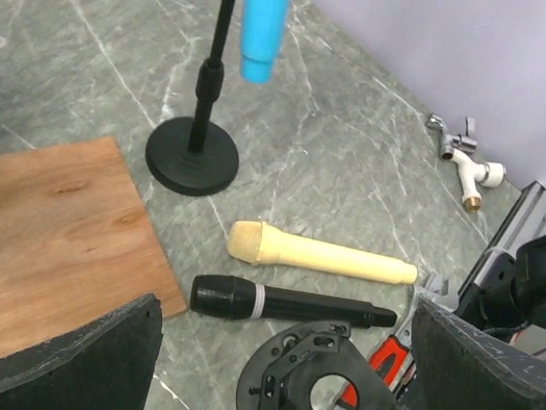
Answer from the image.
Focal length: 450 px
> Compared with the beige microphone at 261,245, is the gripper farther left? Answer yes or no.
no
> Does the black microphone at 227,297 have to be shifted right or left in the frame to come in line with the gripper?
right
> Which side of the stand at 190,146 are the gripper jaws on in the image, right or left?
right
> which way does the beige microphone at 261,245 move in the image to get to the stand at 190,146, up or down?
up
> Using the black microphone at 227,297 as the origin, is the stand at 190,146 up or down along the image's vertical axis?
up
